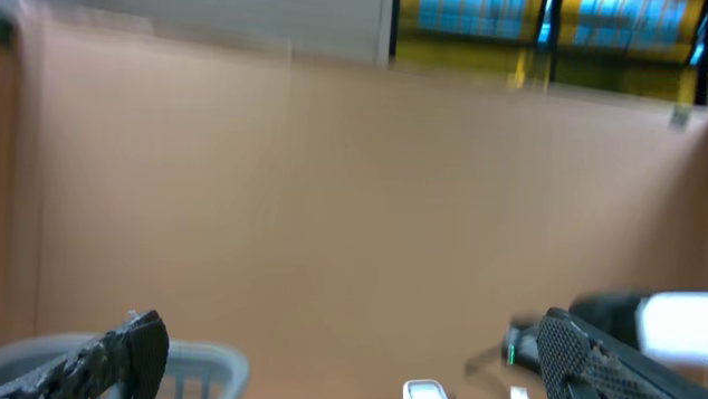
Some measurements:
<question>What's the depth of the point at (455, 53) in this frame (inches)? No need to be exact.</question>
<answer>92 inches</answer>
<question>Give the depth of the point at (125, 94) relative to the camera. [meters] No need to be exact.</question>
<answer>0.73 meters</answer>
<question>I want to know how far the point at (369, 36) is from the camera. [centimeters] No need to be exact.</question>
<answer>230 centimeters</answer>
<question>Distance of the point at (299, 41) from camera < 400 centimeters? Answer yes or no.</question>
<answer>Yes</answer>
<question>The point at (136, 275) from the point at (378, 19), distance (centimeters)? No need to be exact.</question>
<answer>211 centimeters</answer>
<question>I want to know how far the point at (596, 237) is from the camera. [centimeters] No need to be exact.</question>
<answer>87 centimeters</answer>
